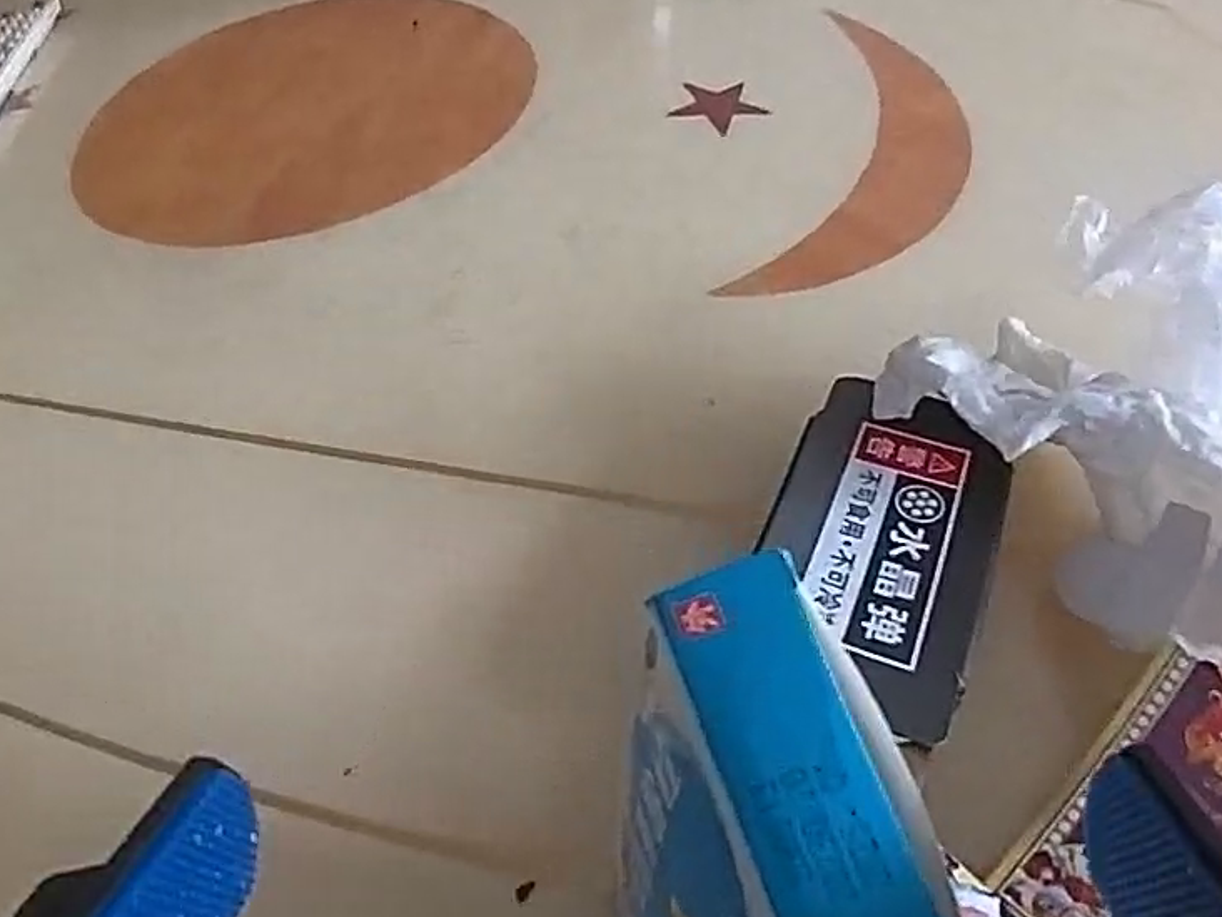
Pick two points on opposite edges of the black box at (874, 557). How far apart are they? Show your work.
Real size ≈ 5.2 cm
Edge pixels: (764, 529), (987, 587)
Size in pixels = √((987 - 764)² + (587 - 529)²) = 230 px
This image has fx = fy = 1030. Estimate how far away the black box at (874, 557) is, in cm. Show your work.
Depth = focal length × real size / size in pixels = 1030 × 5.2 / 230 = 23.3 cm
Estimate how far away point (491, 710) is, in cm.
23.5
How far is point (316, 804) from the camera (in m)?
0.220
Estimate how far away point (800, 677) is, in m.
0.114
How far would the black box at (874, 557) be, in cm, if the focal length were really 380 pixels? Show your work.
Depth = focal length × real size / size in pixels = 380 × 5.2 / 230 = 8.6 cm
